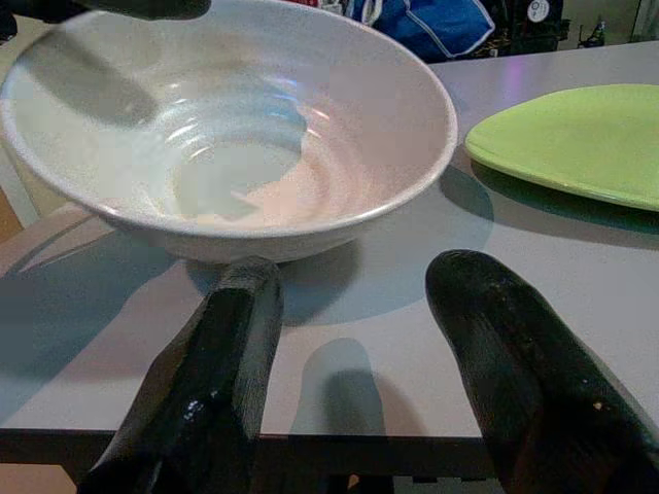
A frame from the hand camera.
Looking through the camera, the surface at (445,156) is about 149 millimetres away.
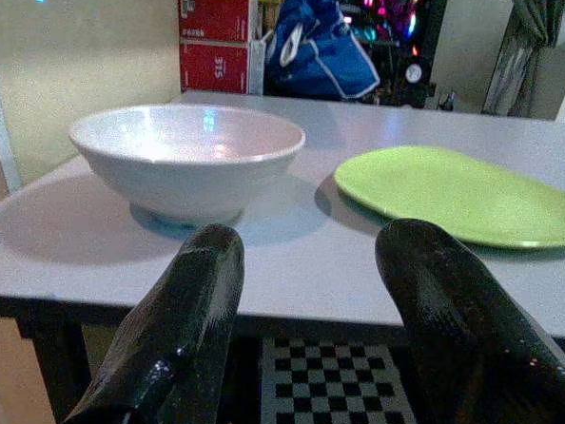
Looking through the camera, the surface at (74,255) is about 242 millimetres away.
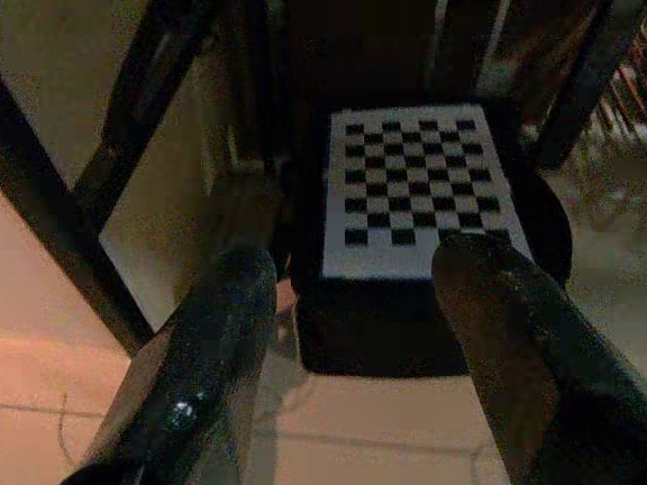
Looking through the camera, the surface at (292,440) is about 716 millimetres away.
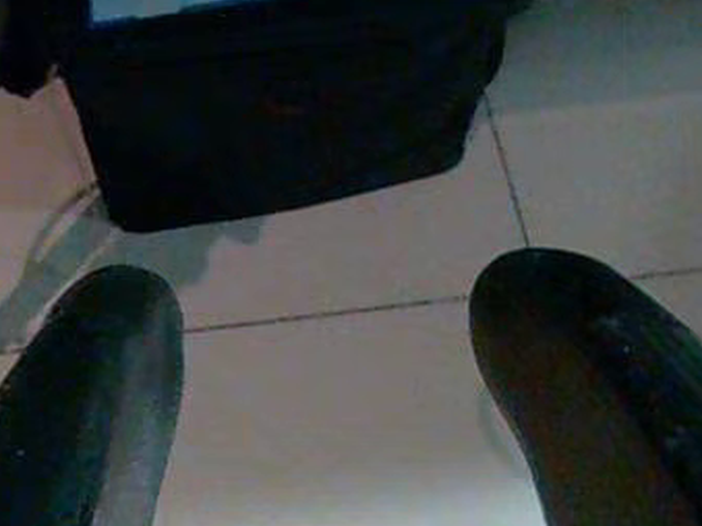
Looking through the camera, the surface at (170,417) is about 99 millimetres away.
